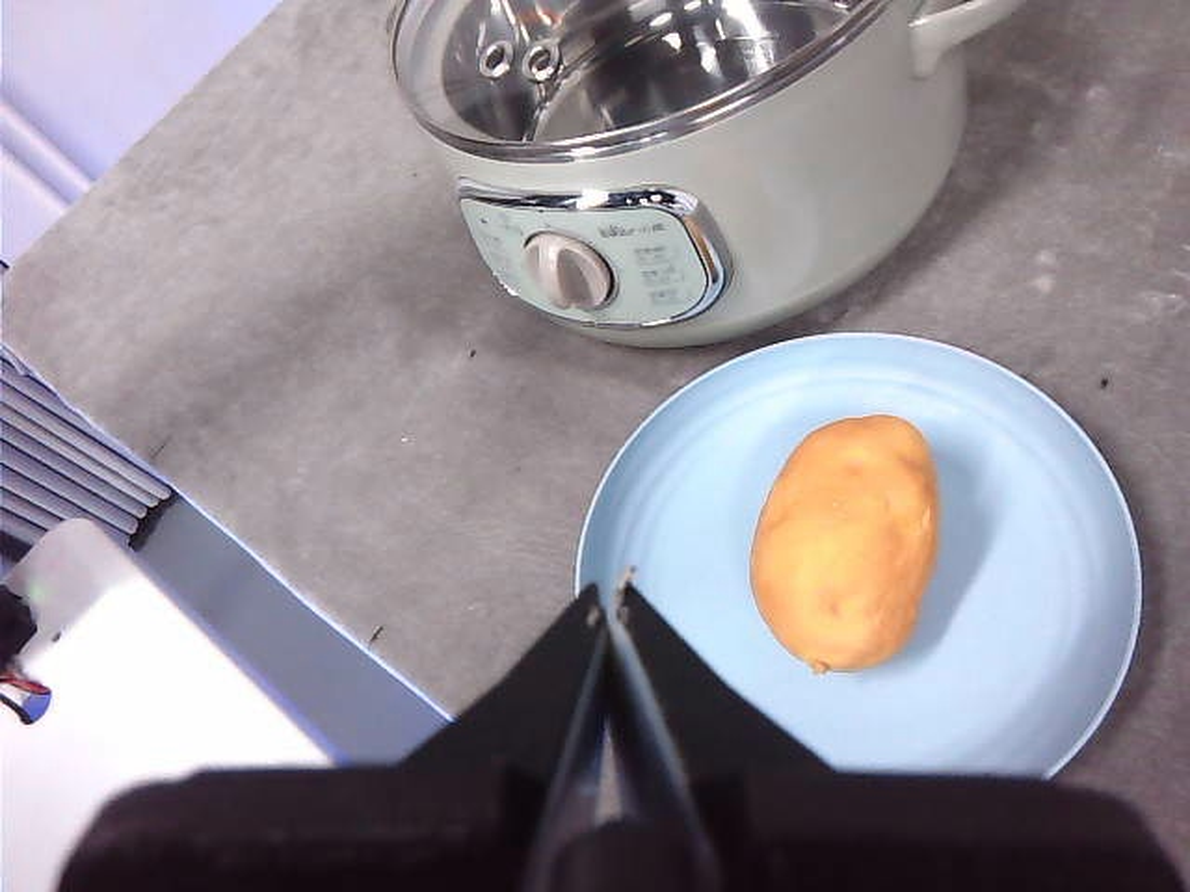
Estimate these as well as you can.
Length of the orange-brown potato (longest side) in millimeters? 90
Determine whether the orange-brown potato is wider than 120 mm. Yes or no? No.
How far apart, point to point, are the light-blue plate at (1042, 446) and the sage-green steamer at (781, 205) in millimeters? 134
